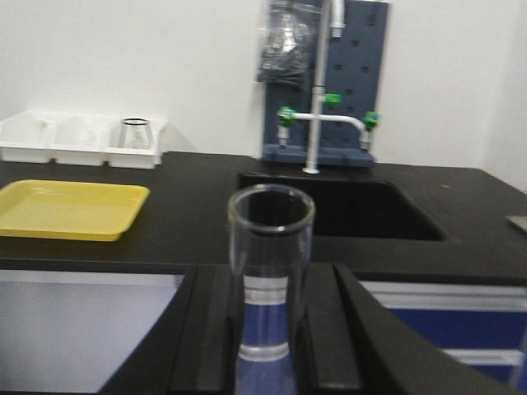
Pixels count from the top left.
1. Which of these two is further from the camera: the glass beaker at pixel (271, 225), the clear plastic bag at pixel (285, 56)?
The clear plastic bag sits farther back.
